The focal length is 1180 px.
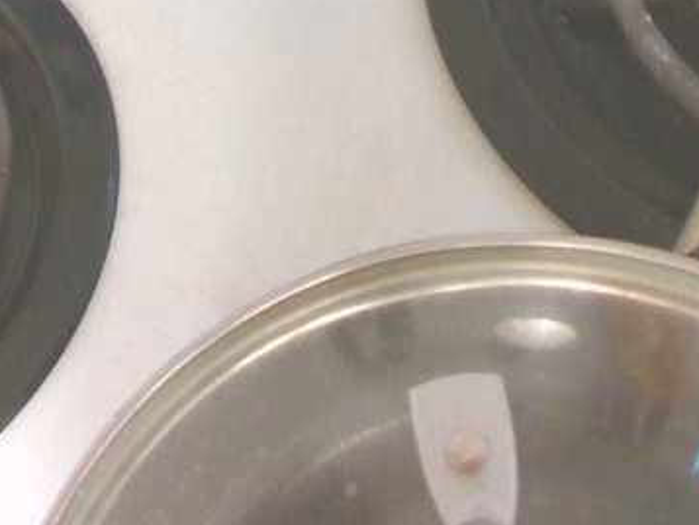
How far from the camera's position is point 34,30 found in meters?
0.33

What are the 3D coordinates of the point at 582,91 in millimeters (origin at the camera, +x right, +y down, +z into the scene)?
(60, -44, 311)

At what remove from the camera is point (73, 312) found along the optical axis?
0.992 ft

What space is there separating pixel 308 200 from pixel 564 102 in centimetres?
7.0

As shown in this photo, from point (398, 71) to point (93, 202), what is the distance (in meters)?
0.09

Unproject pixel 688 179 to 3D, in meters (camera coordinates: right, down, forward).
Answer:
(0.082, -0.021, 0.298)

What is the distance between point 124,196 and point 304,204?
49 mm

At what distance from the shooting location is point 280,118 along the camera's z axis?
318 millimetres

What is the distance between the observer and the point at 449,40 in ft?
1.03

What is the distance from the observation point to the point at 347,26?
325mm

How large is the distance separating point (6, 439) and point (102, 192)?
0.222 feet

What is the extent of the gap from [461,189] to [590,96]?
4.1 cm

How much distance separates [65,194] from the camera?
1.021 ft

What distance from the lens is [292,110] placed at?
1.044 ft

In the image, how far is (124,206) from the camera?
1.027 ft

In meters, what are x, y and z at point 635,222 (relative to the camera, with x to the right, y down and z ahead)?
(0.069, -0.010, 0.295)

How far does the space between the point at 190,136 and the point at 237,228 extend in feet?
0.10

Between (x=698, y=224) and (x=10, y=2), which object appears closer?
(x=698, y=224)

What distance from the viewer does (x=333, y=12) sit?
327 mm
